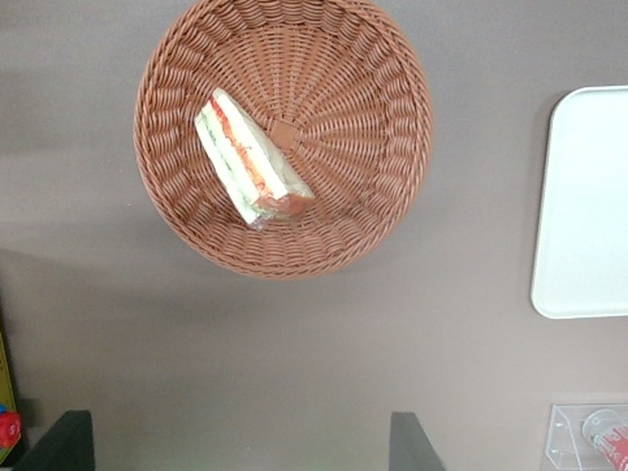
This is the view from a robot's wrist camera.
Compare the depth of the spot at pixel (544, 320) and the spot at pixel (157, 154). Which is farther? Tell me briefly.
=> That would be the spot at pixel (544, 320).
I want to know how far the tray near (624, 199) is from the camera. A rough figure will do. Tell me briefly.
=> Around 594 mm.
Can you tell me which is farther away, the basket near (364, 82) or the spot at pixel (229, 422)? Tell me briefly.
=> The spot at pixel (229, 422) is farther.
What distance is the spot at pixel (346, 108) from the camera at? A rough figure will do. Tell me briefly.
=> About 532 mm.
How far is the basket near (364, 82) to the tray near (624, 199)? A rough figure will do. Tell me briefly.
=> That's roughly 329 mm.
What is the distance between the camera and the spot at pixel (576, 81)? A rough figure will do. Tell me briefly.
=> The spot at pixel (576, 81) sits about 556 mm away.
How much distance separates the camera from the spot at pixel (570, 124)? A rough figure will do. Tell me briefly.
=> Maybe 566 mm.
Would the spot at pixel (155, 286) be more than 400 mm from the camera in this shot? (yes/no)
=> Yes.
